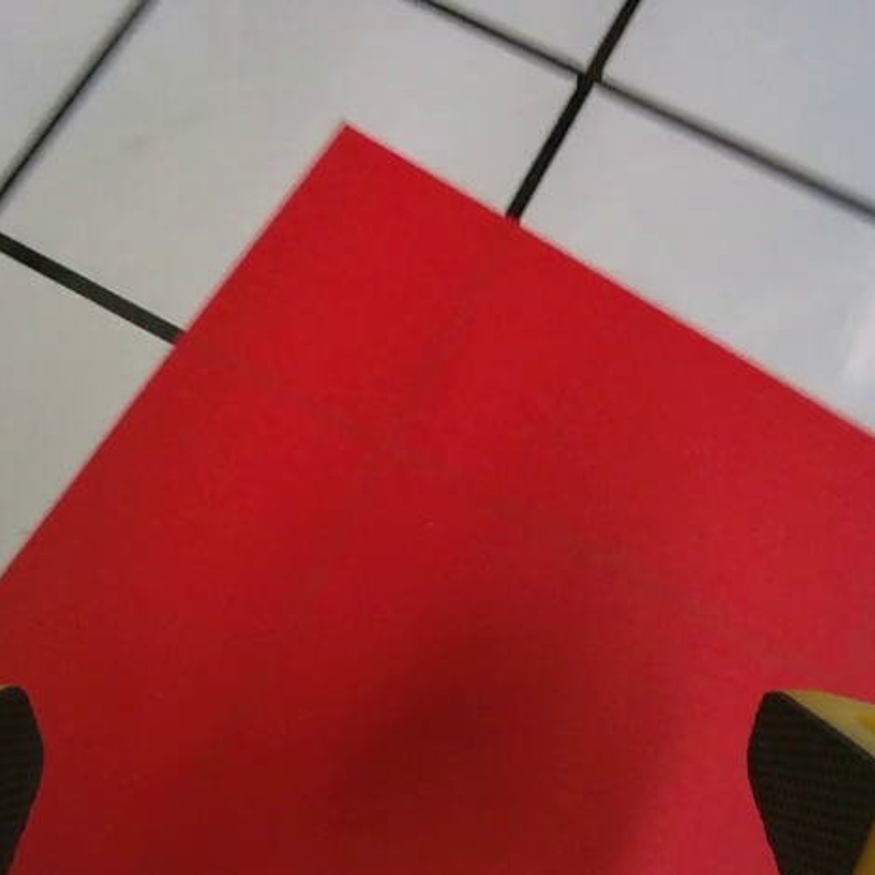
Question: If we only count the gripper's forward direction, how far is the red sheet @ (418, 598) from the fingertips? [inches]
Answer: 1.9 inches

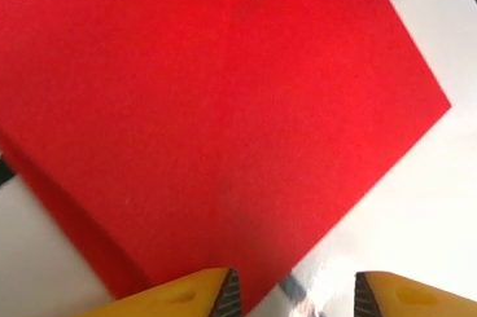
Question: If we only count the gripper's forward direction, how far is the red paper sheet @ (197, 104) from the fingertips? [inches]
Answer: 0.9 inches

